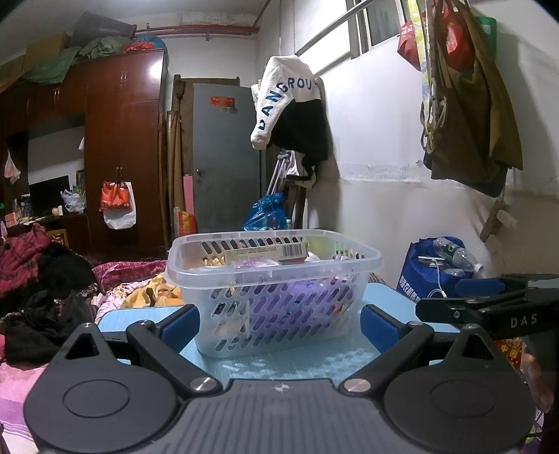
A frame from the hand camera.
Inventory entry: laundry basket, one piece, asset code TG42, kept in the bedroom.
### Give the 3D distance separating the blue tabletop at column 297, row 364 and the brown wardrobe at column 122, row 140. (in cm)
Roughly 246 cm in a straight line.

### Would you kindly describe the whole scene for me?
A basket with a slotted side stands on a smooth surface in a cluttered room, with dark gripper fingers in the foreground. Piles of clothes and fabric lie to the left, near a tall wardrobe. Other clothes and bags hang around the room, including on the right.

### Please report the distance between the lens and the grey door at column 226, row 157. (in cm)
It's about 262 cm away.

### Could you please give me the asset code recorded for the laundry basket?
TG42

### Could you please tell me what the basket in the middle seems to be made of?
It looks like plastic.

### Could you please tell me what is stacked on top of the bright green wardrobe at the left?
The wardrobe is brown, not green; boxes and fabric are on top.

